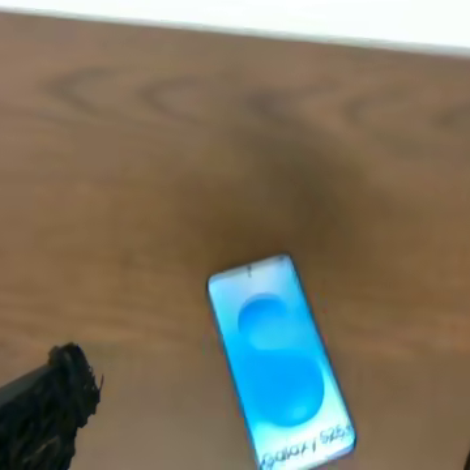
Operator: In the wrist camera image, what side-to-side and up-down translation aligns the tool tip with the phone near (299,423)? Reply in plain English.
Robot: For the TCP to aim directly at the phone near (299,423), the required in-plane correction is 0.3 inches right and 7.3 inches down.
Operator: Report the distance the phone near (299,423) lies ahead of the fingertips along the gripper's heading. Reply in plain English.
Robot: In the gripper's forward direction, the gap from the tips to the phone near (299,423) measures 5.7 inches.
